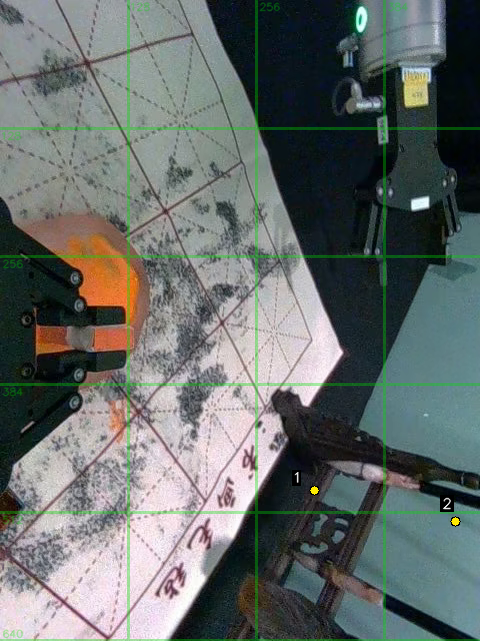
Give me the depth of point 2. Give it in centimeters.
37.4 cm
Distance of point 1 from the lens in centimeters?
32.4 cm
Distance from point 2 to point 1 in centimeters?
16.2 cm
